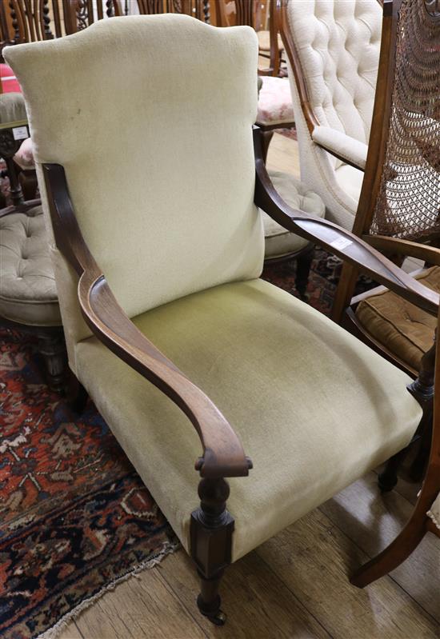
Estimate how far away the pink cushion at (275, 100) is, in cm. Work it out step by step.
Opposite edges: (270, 76), (270, 125)
Actual size ≈ 19.4 cm
Size in the image = 125 - 76 = 49 px
Focal length ≈ 550 px
Distance from the camera = focal length · actual size / size in the image = 550 · 19.4 / 49 = 217.8 cm
